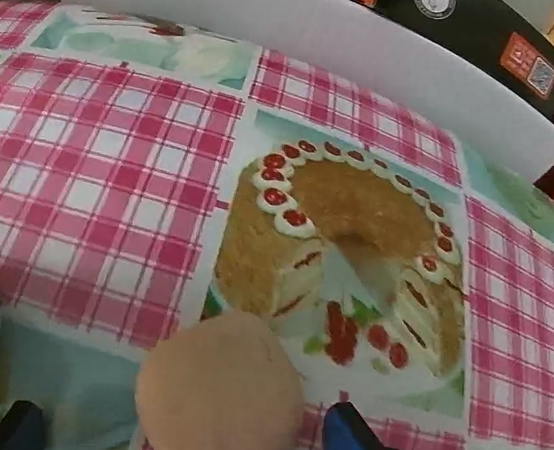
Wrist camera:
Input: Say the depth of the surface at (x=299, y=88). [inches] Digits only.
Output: 7.8
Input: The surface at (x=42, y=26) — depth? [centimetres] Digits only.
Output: 17.7
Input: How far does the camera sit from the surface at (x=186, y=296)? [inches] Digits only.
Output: 5.0
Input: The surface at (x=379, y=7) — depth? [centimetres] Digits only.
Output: 22.4
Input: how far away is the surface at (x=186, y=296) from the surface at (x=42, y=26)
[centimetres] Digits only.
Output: 17.1
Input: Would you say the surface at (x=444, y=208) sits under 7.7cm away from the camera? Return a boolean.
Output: false
